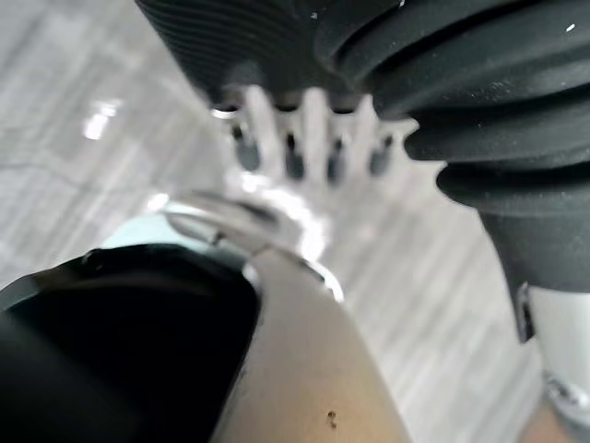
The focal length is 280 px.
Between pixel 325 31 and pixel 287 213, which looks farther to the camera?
pixel 287 213

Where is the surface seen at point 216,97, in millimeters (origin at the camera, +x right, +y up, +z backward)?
(-33, 49, -104)

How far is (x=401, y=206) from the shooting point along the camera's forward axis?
66.9 centimetres

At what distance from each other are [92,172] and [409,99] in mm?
628

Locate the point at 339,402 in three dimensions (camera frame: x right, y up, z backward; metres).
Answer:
(0.011, -0.055, -0.090)

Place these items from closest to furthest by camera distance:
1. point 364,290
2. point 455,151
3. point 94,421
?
point 455,151 → point 94,421 → point 364,290

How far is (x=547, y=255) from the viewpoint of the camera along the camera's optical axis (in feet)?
0.210

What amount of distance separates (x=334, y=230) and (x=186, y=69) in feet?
1.839

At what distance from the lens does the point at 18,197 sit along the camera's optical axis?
1.636 feet

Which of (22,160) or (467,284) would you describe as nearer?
(22,160)

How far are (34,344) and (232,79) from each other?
0.313ft

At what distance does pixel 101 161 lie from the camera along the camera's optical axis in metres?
0.521

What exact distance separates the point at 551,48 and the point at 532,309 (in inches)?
2.49

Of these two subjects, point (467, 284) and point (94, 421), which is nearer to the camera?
point (94, 421)

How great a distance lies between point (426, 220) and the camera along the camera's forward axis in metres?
0.690

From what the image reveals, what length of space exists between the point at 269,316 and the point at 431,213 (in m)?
0.670

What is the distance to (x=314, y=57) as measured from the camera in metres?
0.080

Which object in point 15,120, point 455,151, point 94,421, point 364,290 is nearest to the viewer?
point 455,151

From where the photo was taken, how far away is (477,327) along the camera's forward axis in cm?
78.7

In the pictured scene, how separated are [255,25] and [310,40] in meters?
0.014

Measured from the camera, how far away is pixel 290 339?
0.339 feet

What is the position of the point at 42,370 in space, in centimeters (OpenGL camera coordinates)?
(-6.3, -3.4, -6.6)

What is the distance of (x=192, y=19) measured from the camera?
0.231ft
